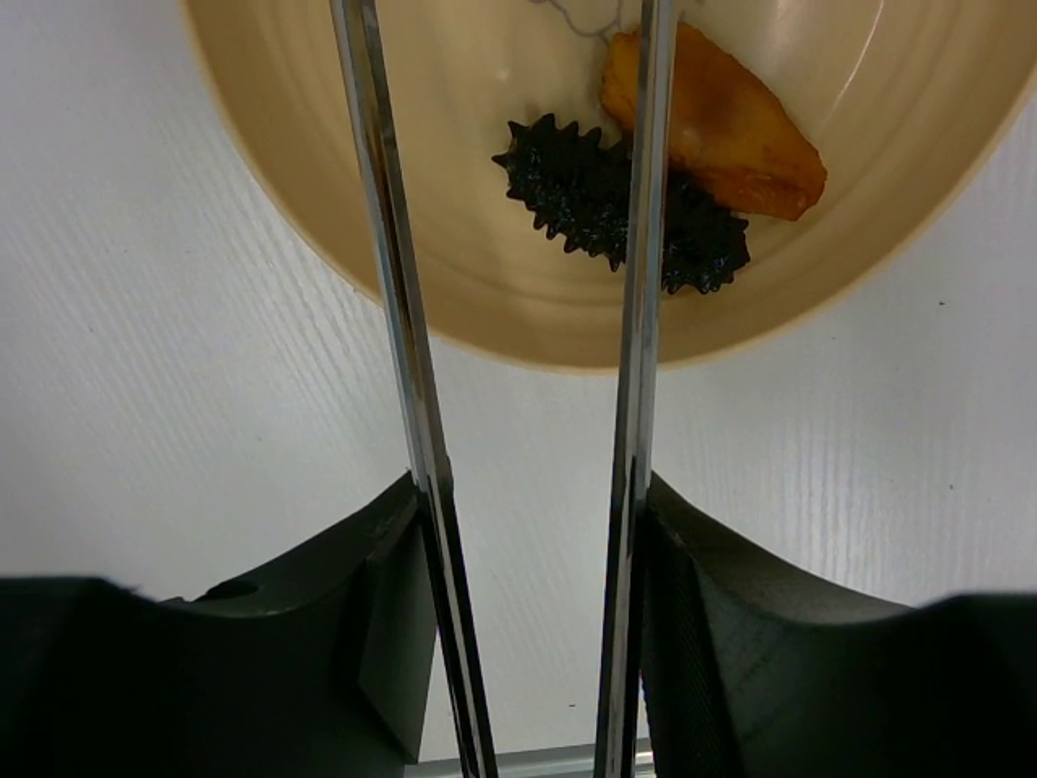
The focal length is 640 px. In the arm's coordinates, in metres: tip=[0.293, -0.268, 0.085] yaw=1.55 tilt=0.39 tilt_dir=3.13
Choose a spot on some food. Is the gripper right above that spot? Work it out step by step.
Food: pixel (736, 138)
Spot straight below the gripper: (533, 349)
Error right in the picture ~ 0.052 m
Error up in the picture ~ 0.068 m
Picture right, in the arm's axes = (cos(yaw), sin(yaw)) = (cos(1.55), sin(1.55)) = (0.021, 1.000)
Picture up, in the arm's axes = (-sin(yaw), cos(yaw)) = (-1.000, 0.021)
Move = error right * picture right + error up * picture up = 0.052 * (0.021, 1.000) + 0.068 * (-1.000, 0.021) = (-0.067, 0.053) m
Target = tip + move = (0.293, -0.268) + (-0.067, 0.053) = (0.226, -0.215) m
Distance to move = sqrt((-0.067)**2 + 0.053**2) = 0.085 m
Lined up (within 0.02 m)? 0.085 >= 0.02, so no
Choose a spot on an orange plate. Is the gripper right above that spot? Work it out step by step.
Orange plate: pixel (904, 88)
Spot straight below the gripper: (533, 349)
Error right in the picture ~ 0.095 m
Error up in the picture ~ 0.079 m
Picture right, in the arm's axes = (cos(yaw), sin(yaw)) = (cos(1.55), sin(1.55)) = (0.021, 1.000)
Picture up, in the arm's axes = (-sin(yaw), cos(yaw)) = (-1.000, 0.021)
Move = error right * picture right + error up * picture up = 0.095 * (0.021, 1.000) + 0.079 * (-1.000, 0.021) = (-0.077, 0.097) m
Target = tip + move = (0.293, -0.268) + (-0.077, 0.097) = (0.216, -0.171) m
Distance to move = sqrt((-0.077)**2 + 0.097**2) = 0.124 m
Lined up (within 0.02 m)? 0.124 >= 0.02, so no
